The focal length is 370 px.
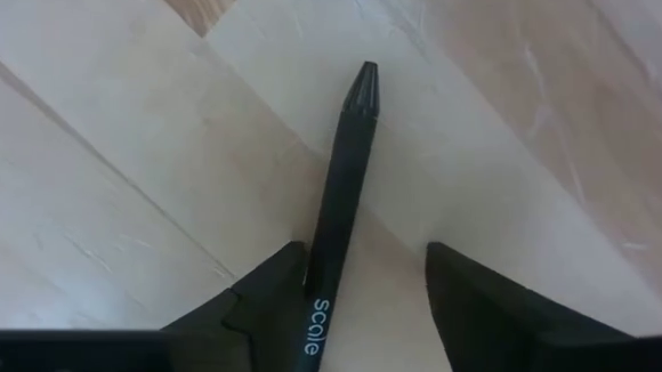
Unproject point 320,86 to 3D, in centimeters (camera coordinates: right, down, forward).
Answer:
(-0.3, -2.3, 8.7)

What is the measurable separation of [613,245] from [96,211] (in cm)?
13.6

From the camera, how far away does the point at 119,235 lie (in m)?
0.096

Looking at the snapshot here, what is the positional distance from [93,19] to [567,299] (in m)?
0.139

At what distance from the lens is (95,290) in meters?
0.099

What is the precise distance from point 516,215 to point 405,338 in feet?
0.145

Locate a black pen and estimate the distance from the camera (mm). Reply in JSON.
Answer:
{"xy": [340, 201], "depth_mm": 87}

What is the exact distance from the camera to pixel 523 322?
62mm

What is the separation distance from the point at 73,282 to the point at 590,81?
0.463 feet

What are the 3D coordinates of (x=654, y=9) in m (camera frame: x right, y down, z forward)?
(0.074, -0.040, 0.085)

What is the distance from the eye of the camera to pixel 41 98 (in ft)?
0.289

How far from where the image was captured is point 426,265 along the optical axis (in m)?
0.101

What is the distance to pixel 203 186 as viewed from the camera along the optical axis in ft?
0.305

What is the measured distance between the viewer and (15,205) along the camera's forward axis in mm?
94

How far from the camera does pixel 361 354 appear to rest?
0.102 metres
